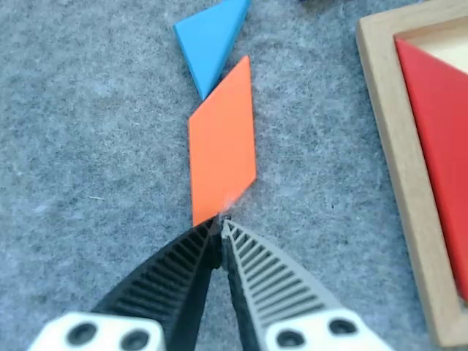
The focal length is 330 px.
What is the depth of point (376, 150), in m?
0.13
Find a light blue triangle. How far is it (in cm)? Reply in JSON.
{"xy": [213, 41], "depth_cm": 12.9}
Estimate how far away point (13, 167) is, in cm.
14.2
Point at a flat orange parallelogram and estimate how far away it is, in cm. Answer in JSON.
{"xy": [223, 142], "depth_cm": 12.4}
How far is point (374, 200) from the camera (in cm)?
12.6
